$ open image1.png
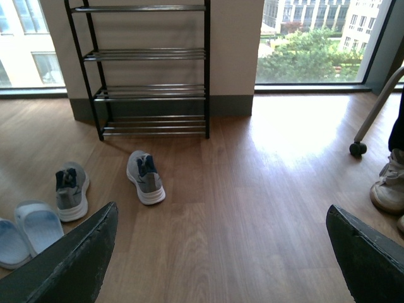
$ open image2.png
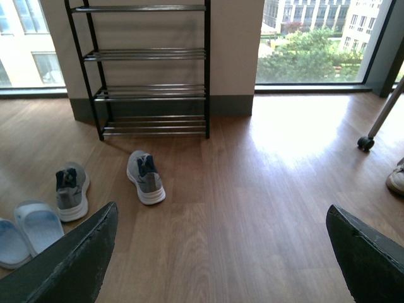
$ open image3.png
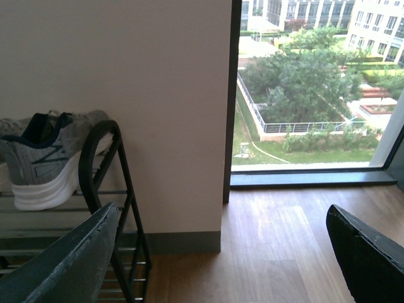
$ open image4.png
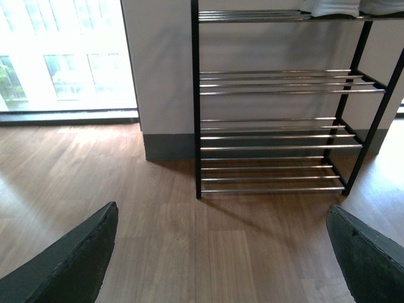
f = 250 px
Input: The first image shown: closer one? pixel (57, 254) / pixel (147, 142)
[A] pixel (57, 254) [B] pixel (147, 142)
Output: [A] pixel (57, 254)
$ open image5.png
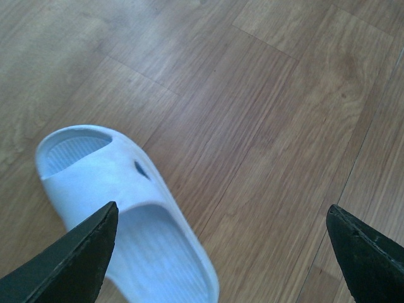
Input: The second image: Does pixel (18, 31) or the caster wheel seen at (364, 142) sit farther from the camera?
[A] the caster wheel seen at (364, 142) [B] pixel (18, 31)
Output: [B] pixel (18, 31)
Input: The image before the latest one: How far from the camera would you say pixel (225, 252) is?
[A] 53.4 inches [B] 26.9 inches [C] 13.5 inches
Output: [B] 26.9 inches
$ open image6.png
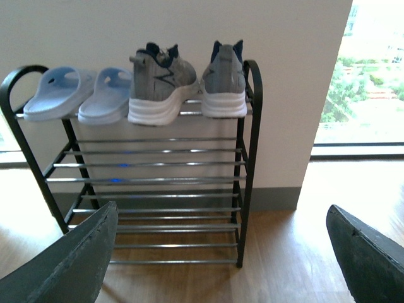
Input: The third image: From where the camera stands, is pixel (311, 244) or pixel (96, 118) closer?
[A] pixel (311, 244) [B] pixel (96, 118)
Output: [B] pixel (96, 118)
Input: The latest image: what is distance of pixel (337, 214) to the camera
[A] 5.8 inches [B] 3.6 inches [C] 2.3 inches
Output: [B] 3.6 inches
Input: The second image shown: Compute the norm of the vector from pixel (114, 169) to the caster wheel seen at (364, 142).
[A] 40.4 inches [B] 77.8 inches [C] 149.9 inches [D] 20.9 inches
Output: [A] 40.4 inches
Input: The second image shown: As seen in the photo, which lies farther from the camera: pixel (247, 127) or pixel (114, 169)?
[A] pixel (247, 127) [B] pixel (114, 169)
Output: [A] pixel (247, 127)
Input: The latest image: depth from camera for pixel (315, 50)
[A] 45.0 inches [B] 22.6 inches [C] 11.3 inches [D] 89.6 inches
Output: [B] 22.6 inches
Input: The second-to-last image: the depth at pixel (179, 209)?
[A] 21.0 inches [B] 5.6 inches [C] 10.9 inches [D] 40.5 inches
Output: [C] 10.9 inches
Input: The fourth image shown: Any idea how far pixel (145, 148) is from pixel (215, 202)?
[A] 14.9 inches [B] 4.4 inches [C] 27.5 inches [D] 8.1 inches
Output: [A] 14.9 inches
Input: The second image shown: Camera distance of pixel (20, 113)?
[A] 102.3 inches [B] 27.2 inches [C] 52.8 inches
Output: [C] 52.8 inches
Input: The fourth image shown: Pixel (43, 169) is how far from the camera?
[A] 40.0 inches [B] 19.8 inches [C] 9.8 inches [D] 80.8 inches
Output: [A] 40.0 inches
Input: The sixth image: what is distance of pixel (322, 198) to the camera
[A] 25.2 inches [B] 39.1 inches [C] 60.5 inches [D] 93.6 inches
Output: [B] 39.1 inches
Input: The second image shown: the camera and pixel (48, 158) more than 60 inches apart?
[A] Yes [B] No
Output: [B] No
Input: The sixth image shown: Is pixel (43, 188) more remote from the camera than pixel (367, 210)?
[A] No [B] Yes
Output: [A] No
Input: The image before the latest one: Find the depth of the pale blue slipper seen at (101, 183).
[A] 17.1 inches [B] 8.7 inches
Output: [B] 8.7 inches
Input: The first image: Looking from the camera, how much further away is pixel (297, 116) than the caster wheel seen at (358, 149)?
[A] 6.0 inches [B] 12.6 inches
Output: [B] 12.6 inches
